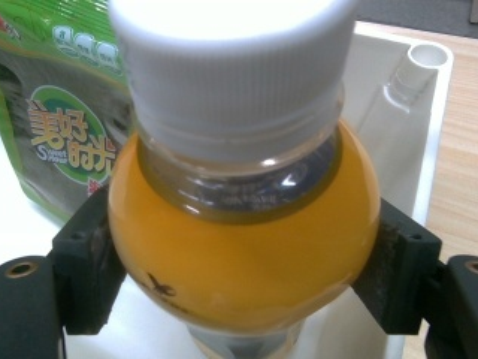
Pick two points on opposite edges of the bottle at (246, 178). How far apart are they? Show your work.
True span ~ 5.8 cm
Edges: (112, 178), (374, 178)
Span in pixels = 374 - 112 = 262 px
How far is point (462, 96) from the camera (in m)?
0.234
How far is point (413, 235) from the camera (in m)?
0.069
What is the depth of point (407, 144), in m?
0.147
